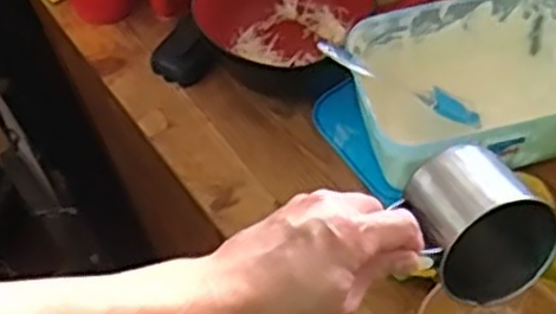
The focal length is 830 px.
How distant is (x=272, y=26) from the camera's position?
2.681ft

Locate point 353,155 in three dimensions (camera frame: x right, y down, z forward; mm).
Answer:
(68, -1, 746)

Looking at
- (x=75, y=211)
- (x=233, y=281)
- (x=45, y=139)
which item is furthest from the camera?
(x=75, y=211)

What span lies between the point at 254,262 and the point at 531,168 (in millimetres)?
346

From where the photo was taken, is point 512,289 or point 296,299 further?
point 512,289

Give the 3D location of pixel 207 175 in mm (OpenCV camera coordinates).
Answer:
(-63, 17, 753)

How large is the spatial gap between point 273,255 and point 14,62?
0.722 m

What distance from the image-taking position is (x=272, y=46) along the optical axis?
2.617 feet

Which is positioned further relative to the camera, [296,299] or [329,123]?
[329,123]

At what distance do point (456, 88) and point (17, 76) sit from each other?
23.59 inches

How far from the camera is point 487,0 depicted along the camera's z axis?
2.364ft

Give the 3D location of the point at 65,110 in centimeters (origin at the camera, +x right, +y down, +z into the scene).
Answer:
(-29.5, -6.4, 118.3)

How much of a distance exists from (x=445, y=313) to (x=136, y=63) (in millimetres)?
398

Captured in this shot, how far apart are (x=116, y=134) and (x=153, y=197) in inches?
3.93

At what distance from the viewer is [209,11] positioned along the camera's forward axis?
0.781 meters

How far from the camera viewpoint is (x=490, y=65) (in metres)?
0.765

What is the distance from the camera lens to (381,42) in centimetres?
73.1

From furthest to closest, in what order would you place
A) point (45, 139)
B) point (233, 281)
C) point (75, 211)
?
point (75, 211) > point (45, 139) > point (233, 281)

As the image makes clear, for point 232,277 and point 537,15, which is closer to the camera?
point 232,277

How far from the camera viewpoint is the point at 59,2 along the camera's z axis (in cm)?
88.4

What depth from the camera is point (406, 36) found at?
28.90 inches

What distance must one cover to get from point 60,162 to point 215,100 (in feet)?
1.778

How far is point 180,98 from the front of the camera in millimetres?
800
